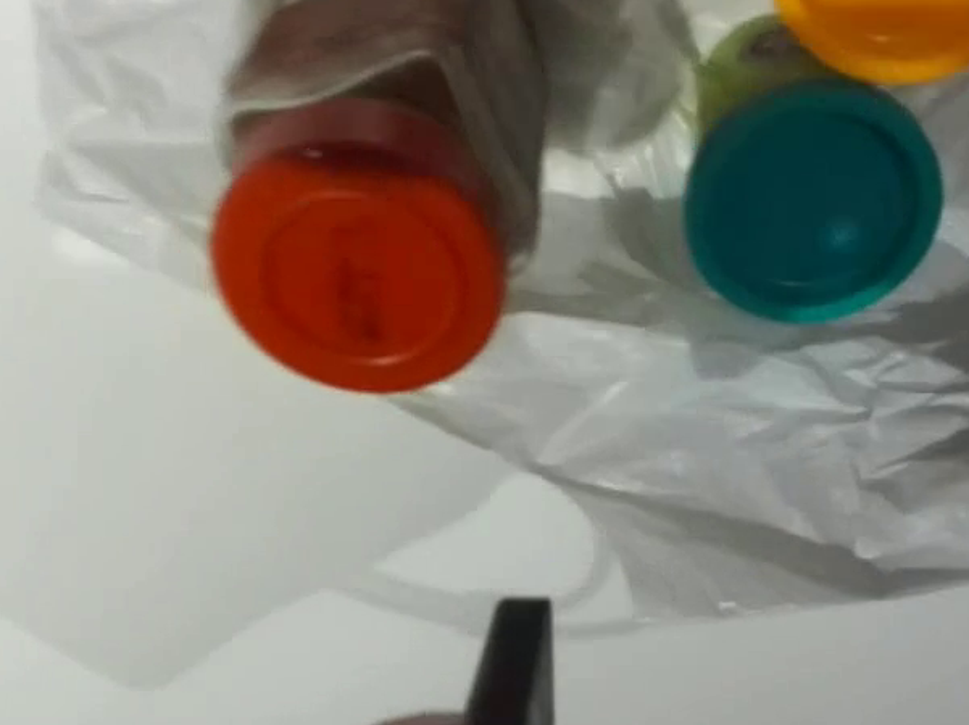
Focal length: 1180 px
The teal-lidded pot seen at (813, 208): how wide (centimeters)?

approx. 5 centimetres

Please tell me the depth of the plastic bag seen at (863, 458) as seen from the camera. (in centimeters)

approx. 23 centimetres

